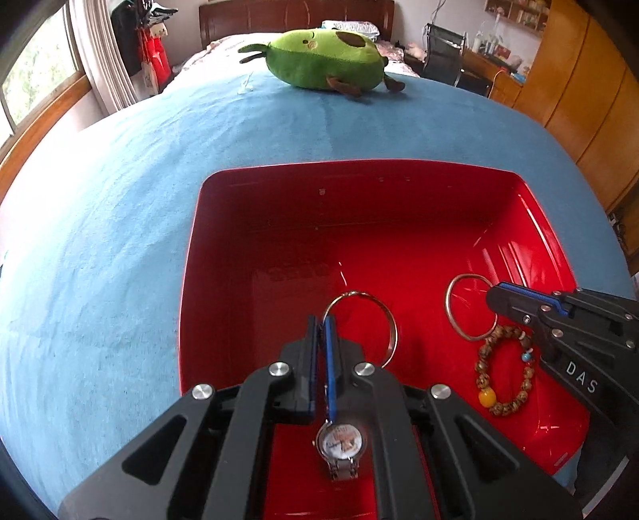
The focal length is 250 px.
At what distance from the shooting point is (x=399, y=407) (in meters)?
0.057

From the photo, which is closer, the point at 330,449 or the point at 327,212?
the point at 330,449

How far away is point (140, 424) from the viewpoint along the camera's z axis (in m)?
0.114

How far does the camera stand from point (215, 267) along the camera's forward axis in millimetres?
139

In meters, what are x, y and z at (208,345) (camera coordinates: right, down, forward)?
(-0.059, 0.044, 0.115)

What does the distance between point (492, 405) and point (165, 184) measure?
0.361 metres

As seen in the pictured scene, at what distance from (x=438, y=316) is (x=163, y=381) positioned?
20.8 cm

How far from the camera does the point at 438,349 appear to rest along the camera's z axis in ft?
0.507

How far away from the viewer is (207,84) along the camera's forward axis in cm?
34.8

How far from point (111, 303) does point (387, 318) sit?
0.230 meters

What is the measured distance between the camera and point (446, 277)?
0.181 m

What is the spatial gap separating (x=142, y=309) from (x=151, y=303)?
11mm

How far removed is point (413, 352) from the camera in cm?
15.3

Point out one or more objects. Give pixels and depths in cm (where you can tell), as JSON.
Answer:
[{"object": "silver bangle", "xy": [391, 319]}, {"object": "wristwatch", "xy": [341, 441], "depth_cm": 11.4}, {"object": "red tray", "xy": [191, 280], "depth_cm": 10.7}, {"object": "bead bracelet", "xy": [481, 359]}, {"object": "green avocado plush", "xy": [323, 60], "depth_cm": 25.6}, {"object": "blue bed cover", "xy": [100, 240]}]

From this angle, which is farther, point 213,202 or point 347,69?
point 347,69

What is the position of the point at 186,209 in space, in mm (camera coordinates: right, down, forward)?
(-125, -50, 200)

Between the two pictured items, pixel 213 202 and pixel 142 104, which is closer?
pixel 213 202

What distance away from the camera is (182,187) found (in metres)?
0.213
